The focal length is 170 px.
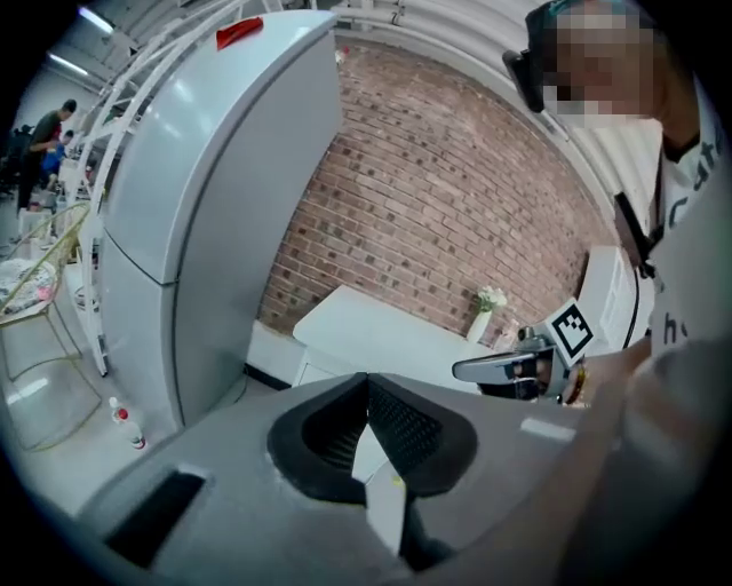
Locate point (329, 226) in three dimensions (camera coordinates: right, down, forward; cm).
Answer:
(-17.7, -30.8, 81.1)

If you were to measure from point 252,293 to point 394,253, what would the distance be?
68.8 cm

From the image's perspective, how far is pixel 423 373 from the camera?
0.33 meters

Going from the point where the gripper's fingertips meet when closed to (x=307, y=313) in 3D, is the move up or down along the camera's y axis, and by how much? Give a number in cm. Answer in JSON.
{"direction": "down", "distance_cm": 7.4}

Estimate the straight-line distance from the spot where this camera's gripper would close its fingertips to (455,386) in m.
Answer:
0.35

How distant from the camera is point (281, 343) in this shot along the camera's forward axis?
89.0 cm

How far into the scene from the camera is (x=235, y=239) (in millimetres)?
434

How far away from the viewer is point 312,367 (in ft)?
1.07

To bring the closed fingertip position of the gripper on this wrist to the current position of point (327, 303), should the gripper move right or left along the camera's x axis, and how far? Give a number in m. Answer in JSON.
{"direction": "left", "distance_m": 0.118}

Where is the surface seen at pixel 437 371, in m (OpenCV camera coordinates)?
(0.167, 0.194, 0.367)

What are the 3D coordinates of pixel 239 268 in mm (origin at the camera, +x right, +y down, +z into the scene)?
(-435, -70, 515)

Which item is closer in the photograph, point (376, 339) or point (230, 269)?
point (376, 339)

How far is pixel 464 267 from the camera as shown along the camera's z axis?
87.0 centimetres

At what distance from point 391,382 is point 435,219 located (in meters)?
0.91

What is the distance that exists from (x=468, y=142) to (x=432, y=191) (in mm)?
450

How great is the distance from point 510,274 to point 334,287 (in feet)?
3.47

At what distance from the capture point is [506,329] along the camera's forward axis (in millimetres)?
903

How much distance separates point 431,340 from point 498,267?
2.250 feet

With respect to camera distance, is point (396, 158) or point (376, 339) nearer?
point (376, 339)

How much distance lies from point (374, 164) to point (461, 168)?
492mm

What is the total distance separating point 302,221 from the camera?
2.626 feet

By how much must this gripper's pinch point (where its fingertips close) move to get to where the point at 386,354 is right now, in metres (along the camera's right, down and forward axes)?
(0.034, 0.084, 0.237)

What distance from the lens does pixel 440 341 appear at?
637 mm

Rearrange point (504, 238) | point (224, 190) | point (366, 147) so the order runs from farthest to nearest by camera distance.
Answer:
point (504, 238)
point (366, 147)
point (224, 190)

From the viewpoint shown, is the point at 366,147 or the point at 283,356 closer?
the point at 366,147

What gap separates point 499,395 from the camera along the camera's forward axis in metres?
0.19

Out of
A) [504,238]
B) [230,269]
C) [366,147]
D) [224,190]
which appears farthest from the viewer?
[504,238]
